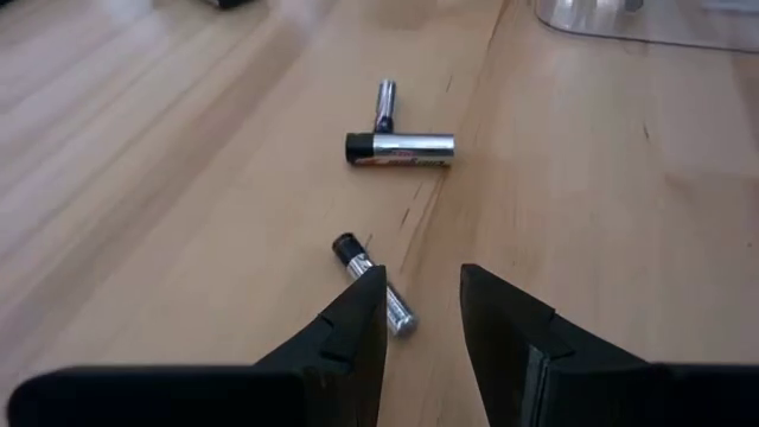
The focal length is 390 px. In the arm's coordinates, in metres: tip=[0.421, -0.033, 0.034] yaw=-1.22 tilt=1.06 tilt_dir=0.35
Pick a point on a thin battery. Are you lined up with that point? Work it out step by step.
Thin battery: pixel (399, 313)
Going straight down, the gripper lands at: (412, 322)
Error right in the image ≈ -0.005 m
Error up in the image ≈ 0.002 m
Image right, in the arm's axes = (cos(yaw), sin(yaw)) = (cos(-1.22), sin(-1.22)) = (0.344, -0.939)
Image up, in the arm's axes = (-sin(yaw), cos(yaw)) = (0.939, 0.344)
Move = error right * image right + error up * image up = -0.005 * (0.344, -0.939) + 0.002 * (0.939, 0.344) = (0.000, 0.005) m
New position = tip + move = (0.421, -0.033) + (0.000, 0.005) = (0.421, -0.028) m
Distance to move = sqrt(0.000^2 + 0.005^2) = 0.005 m
Lined up (within 0.02 m)? 0.005 < 0.02, so yes
